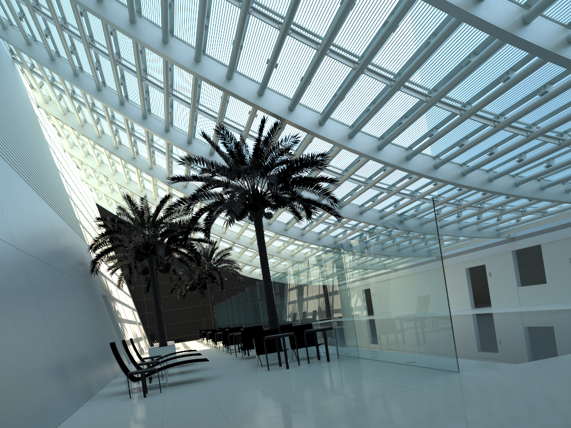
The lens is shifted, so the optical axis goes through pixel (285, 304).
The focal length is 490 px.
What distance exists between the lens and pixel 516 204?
19.0 m

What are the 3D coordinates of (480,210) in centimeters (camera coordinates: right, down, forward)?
(755, -364, 1879)

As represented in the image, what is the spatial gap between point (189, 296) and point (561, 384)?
131 ft

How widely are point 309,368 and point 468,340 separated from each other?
4236 millimetres

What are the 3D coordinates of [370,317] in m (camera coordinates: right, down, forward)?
(1.77, 0.27, 10.11)

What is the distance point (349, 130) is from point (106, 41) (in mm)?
7844

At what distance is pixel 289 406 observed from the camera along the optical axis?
6510mm

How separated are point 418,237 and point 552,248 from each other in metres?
15.6

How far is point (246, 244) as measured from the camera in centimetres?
3197

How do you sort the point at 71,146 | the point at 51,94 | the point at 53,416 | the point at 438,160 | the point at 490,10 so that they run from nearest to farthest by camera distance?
the point at 53,416 < the point at 490,10 < the point at 438,160 < the point at 51,94 < the point at 71,146

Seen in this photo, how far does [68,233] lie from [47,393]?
1106 centimetres

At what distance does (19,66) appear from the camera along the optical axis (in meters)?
22.2

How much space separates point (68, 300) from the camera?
491 inches

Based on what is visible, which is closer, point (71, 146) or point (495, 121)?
point (495, 121)

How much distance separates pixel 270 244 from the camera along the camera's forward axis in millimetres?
30659

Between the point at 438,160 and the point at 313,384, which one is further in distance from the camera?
the point at 438,160

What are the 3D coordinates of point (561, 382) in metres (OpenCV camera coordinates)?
(3.19, 0.90, 5.63)

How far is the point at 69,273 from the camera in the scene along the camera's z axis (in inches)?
563

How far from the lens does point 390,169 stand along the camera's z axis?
15753 mm

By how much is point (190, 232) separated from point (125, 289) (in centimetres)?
2458

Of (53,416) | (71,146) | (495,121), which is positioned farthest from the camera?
(71,146)

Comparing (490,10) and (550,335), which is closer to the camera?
(490,10)

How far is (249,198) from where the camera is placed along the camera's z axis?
46.1 feet
